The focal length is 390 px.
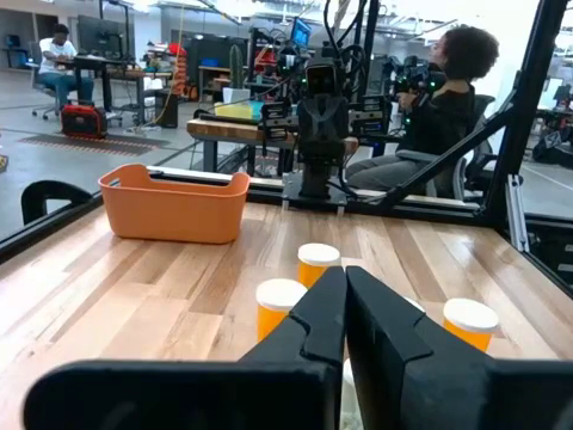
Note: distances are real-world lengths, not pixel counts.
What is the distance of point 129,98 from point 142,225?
5077 millimetres

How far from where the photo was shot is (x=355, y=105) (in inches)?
25.82

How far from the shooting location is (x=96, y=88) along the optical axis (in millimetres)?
4959

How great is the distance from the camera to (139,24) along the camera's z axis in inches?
178.33

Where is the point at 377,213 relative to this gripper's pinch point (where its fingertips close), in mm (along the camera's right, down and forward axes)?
(161, -24, 637)

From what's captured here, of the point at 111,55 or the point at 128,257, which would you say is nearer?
the point at 128,257

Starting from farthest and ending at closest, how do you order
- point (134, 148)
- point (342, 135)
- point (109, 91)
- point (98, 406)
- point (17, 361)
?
point (109, 91) → point (134, 148) → point (342, 135) → point (17, 361) → point (98, 406)

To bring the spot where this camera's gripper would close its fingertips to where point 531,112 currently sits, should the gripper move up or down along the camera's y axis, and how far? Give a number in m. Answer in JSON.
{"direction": "up", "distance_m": 0.202}

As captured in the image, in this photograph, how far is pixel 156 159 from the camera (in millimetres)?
4061

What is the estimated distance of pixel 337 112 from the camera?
2.095ft

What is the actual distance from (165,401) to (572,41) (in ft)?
16.152

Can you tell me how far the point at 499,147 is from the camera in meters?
0.694

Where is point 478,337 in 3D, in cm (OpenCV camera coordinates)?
(16.0, 10.2, 30.9)

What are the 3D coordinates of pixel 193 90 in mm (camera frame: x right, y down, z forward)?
(-1097, -1494, 4730)

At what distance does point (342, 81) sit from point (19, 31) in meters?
5.727

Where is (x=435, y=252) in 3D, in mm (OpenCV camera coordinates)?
(238, 60, 602)

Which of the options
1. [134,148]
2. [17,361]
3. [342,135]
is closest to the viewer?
[17,361]

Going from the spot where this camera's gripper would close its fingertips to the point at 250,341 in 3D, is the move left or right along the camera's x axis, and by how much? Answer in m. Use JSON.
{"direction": "left", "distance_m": 0.053}

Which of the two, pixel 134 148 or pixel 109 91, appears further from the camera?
pixel 109 91

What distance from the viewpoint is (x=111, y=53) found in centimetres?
453.0

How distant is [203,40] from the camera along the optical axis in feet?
14.589

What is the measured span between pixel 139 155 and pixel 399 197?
3877 mm

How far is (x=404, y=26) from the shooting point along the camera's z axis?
3.415 metres

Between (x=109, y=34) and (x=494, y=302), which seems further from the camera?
(x=109, y=34)

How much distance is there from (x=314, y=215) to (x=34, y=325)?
0.462 metres

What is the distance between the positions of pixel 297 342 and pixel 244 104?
206.0cm

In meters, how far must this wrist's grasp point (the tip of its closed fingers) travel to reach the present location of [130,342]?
0.313
